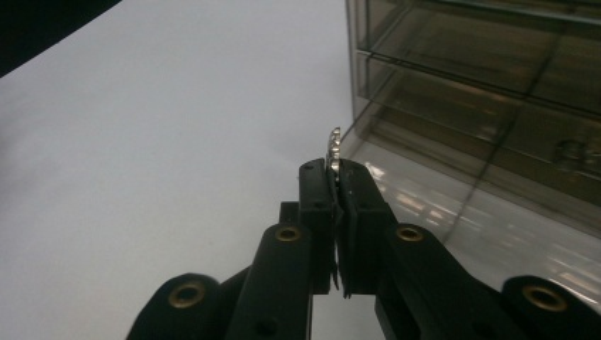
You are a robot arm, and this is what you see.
How far from the camera would you say the drawer box near (x=482, y=119) is in cm? Answer in a sentence.
=> The depth is 14.4 cm.
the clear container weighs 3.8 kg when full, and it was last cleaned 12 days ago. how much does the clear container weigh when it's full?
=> 3.8 kg
Calculate the distance from the point at (x=340, y=225) to the drawer box near (x=482, y=119). In cm, please. Answer in a sentence.
=> I'd say 10.2 cm.
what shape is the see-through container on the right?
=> it's boxy, with straight edges and flat sides.
For this image, determine the depth of the point at (x=118, y=298). In cm, please. Tell me briefly.
=> 18.4 cm from the camera.
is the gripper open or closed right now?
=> it's closed or very nearly so, with the fingertips pinched together.
Depth ordering question: the point at (x=425, y=61) in front of the point at (x=289, y=251) relative to the camera? Answer yes or no.
=> no
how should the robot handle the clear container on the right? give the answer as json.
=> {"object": "clear container", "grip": "gentle but steady", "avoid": "scratching or knocking the clear sides"}
